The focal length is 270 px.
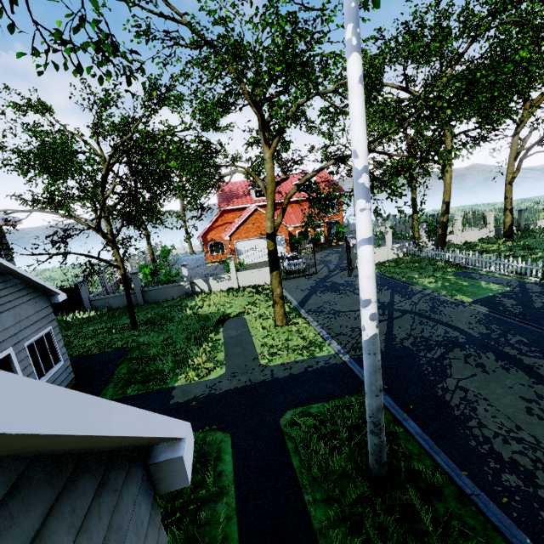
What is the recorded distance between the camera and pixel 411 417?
6.67 metres

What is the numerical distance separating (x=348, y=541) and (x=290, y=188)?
1330 inches

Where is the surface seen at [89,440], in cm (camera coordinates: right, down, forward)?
(-75, 69, 112)

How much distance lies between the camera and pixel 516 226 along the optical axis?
2442 cm

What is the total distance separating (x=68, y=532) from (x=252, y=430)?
245 inches

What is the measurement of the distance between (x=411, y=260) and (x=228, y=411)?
18.6 metres

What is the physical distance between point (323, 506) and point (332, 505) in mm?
168

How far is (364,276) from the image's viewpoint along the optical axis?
434 cm

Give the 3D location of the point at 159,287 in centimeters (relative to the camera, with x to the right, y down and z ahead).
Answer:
(-789, 110, 1905)

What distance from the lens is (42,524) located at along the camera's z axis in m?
1.10

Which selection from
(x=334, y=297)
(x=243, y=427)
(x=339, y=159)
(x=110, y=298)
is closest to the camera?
(x=243, y=427)

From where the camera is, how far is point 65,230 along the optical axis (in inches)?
490

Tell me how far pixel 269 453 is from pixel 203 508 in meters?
1.60

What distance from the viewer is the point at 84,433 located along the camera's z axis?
3.17 ft

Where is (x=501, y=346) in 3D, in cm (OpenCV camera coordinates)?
(757, 245, 896)

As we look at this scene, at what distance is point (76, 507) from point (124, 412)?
0.50m

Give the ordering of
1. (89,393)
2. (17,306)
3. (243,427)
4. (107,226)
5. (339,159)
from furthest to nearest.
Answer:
1. (107,226)
2. (339,159)
3. (89,393)
4. (17,306)
5. (243,427)

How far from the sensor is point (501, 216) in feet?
113

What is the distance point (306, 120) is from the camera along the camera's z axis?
19062mm

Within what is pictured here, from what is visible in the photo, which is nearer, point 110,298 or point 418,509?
point 418,509

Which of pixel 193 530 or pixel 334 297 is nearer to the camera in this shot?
pixel 193 530

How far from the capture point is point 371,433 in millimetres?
5000

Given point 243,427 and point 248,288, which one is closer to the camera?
point 243,427
